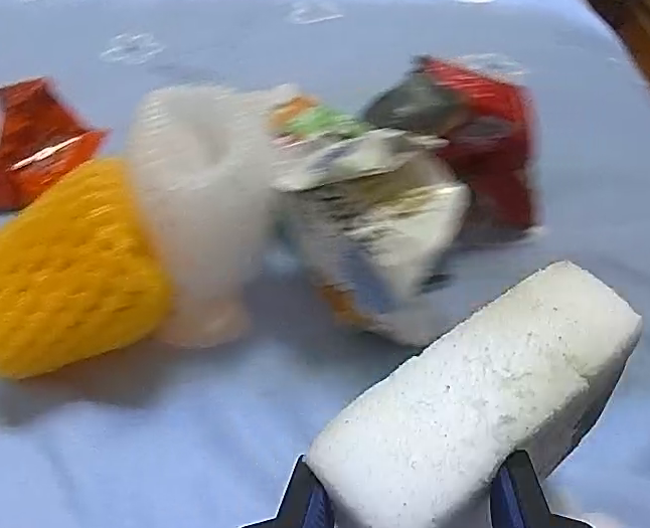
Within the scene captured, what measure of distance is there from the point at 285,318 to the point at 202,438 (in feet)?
0.184

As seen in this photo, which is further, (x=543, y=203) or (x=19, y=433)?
(x=543, y=203)

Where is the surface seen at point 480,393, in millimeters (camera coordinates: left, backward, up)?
(-28, -110, -24)

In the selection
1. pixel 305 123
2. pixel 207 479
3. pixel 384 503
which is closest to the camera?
pixel 384 503

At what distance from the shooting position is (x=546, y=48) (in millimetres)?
421

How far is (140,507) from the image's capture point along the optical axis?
0.174 m

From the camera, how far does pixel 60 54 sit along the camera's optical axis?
1.258 feet

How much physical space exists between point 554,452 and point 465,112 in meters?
0.136

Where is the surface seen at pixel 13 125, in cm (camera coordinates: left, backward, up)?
(15.2, -27.0, 6.8)

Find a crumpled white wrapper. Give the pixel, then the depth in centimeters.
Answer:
(375, 229), 18.2 centimeters

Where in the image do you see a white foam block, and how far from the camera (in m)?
(486,400), 0.109 m

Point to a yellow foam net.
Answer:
(68,280)

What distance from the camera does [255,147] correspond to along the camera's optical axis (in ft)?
0.644

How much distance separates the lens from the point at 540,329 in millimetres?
117

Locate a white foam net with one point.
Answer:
[199, 189]

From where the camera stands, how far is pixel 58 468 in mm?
181

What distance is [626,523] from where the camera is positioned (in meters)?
0.175

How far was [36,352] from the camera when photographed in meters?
0.182

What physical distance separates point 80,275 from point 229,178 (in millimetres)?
54

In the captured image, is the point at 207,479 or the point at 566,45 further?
the point at 566,45

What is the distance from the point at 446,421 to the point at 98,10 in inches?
17.37
